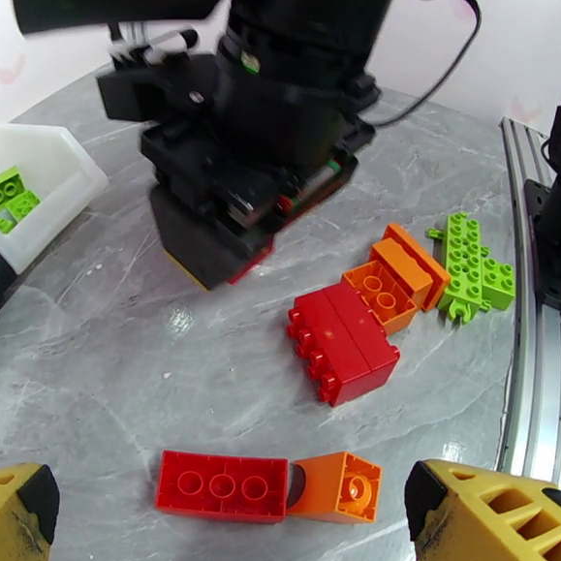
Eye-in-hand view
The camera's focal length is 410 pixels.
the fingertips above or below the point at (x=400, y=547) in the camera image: above
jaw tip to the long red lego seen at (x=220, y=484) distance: 0.106 m
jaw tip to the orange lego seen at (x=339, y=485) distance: 0.101 m
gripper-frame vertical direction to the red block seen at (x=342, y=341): down
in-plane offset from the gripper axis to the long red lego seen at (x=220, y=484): 0.008 m to the left, 0.086 m down
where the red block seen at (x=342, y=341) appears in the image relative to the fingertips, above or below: above
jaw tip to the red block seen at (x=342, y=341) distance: 0.145 m
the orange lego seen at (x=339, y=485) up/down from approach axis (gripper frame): 0.074 m down
